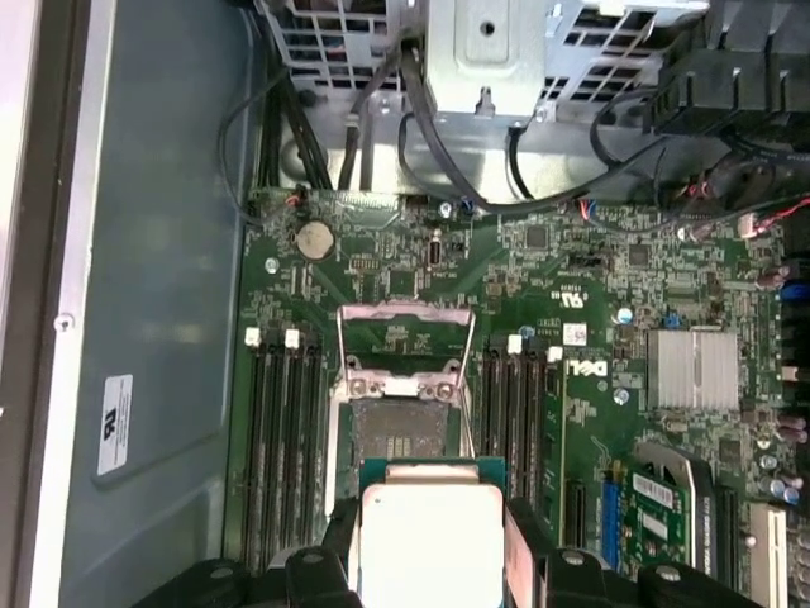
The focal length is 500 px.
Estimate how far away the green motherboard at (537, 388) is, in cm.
27.5
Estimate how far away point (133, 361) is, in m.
0.17
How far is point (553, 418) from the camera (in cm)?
25.2
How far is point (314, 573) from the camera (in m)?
0.10
